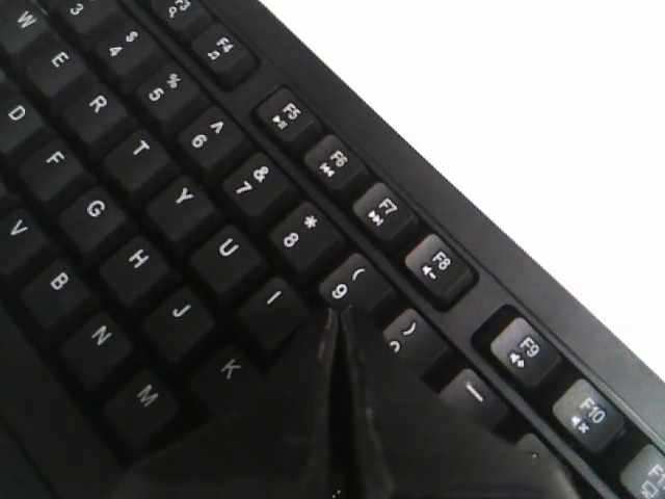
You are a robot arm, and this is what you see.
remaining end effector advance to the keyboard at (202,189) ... 0.035 metres.
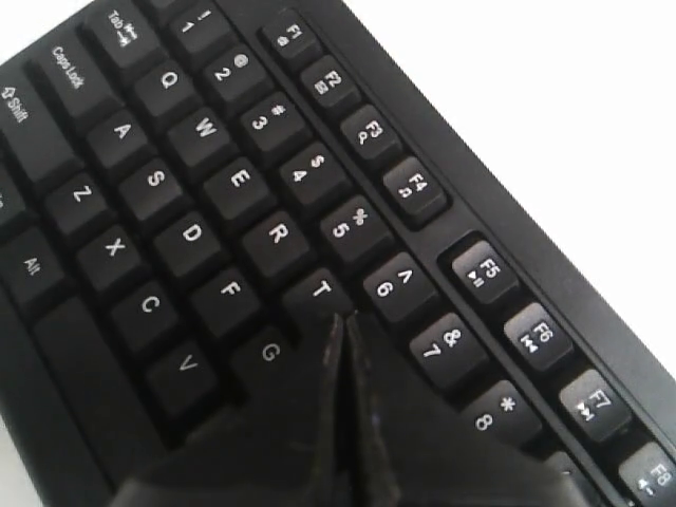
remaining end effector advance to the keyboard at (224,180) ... 0.039 metres.
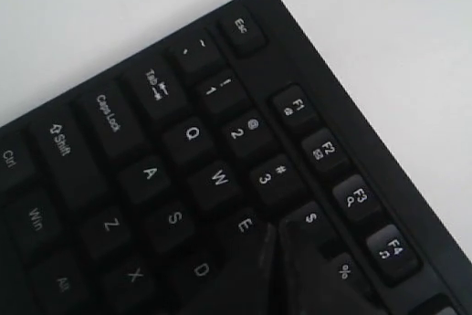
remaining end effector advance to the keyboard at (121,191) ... 0.041 metres.
